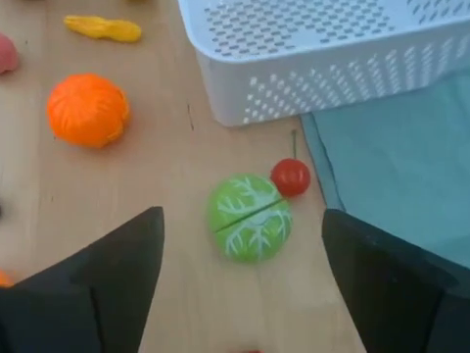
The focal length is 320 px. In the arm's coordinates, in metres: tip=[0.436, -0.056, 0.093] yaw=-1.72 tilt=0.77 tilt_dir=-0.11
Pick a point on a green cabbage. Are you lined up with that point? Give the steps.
Green cabbage: pixel (249, 218)
Going straight down, the gripper lands at: (241, 259)
Gap right in the image ≈ 0.004 m
Gap up in the image ≈ 0.020 m
Image right, in the arm's axes = (cos(yaw), sin(yaw)) = (cos(-1.72), sin(-1.72)) = (-0.149, -0.989)
Image up, in the arm's axes = (-sin(yaw), cos(yaw)) = (0.989, -0.149)
Move = gap right × image right + gap up × image up = 0.004 × (-0.149, -0.989) + 0.020 × (0.989, -0.149) = (0.019, -0.007) m
Goal = tip + move = (0.436, -0.056) + (0.019, -0.007) = (0.455, -0.063) m
Length of the move = √(0.019² + (-0.007)²) = 0.02025 m
Lined up (within 0.02 m)? 0.02025 ≥ 0.02, so no
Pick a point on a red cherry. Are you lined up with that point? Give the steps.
Red cherry: pixel (290, 176)
Going straight down, the gripper lands at: (241, 259)
Gap right in the image ≈ 0.033 m
Gap up in the image ≈ 0.052 m
Image right, in the arm's axes = (cos(yaw), sin(yaw)) = (cos(-1.72), sin(-1.72)) = (-0.149, -0.989)
Image up, in the arm's axes = (-sin(yaw), cos(yaw)) = (0.989, -0.149)
Move = gap right × image right + gap up × image up = 0.033 × (-0.149, -0.989) + 0.052 × (0.989, -0.149) = (0.047, -0.040) m
Goal = tip + move = (0.436, -0.056) + (0.047, -0.040) = (0.483, -0.096) m
Length of the move = √(0.047² + (-0.040)²) = 0.062 m
Lined up (within 0.02 m)? 0.062 ≥ 0.02, so no
